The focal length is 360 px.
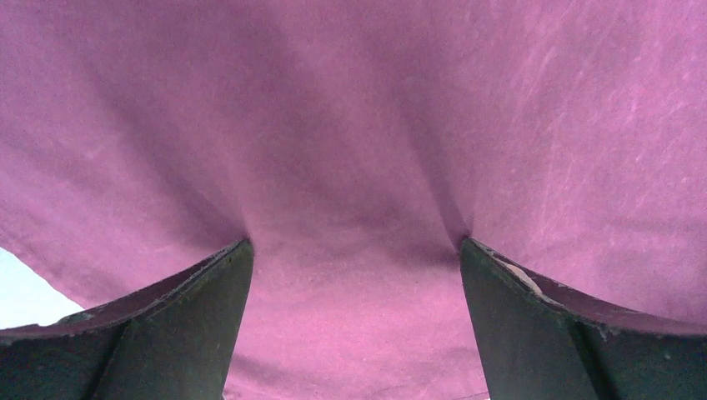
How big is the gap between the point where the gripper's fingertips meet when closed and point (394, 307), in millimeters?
47

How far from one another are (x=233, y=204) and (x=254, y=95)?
4.6 centimetres

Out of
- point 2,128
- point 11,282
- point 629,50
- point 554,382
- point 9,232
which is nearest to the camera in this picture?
point 554,382

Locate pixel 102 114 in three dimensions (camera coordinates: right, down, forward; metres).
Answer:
(-0.082, -0.028, 0.114)

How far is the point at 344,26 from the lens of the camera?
9.6cm

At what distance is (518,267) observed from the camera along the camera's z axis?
10.8 cm

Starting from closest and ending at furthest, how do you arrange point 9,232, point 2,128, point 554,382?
1. point 554,382
2. point 2,128
3. point 9,232

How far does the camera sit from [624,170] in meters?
0.124

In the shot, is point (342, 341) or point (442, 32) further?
point (342, 341)

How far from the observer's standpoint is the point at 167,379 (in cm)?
8.2

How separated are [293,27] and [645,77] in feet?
0.333

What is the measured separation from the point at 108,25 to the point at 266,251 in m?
0.093

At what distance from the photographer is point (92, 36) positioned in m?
0.099

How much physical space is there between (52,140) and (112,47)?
0.046 m

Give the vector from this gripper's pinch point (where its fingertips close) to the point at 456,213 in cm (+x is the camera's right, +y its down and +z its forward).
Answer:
(3.9, -1.4, -1.2)

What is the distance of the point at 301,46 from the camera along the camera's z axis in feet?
0.326

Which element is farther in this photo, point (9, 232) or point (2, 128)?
point (9, 232)

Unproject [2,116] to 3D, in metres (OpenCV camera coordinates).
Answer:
(-0.115, -0.027, 0.116)

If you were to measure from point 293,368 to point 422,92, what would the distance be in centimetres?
18.4

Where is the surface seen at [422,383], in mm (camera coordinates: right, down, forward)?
(40, 116, 228)

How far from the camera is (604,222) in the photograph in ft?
0.457

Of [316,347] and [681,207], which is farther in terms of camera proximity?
[316,347]

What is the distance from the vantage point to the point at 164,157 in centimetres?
12.4

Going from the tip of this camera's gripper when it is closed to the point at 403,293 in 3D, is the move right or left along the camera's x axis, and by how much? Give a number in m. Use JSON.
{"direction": "right", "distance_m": 0.023}

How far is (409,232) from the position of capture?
14.4 centimetres

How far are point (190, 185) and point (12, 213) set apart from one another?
0.081m

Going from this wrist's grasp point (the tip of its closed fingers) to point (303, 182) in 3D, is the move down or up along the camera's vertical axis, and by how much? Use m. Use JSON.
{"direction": "up", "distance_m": 0.025}
